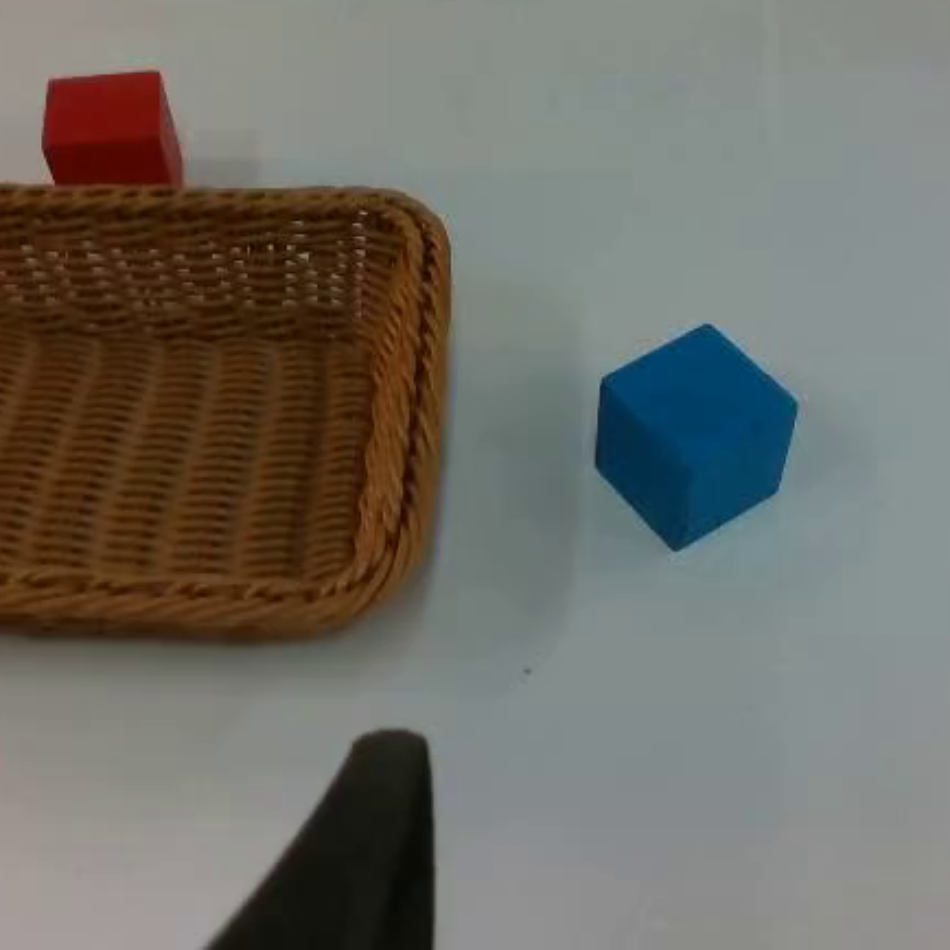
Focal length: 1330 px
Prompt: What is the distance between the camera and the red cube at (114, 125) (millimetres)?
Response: Around 570 millimetres

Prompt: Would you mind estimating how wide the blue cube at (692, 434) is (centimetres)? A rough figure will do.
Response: Around 7 centimetres

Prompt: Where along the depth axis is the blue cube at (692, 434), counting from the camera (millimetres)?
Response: Around 453 millimetres

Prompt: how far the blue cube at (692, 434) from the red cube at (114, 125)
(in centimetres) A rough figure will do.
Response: Around 29 centimetres

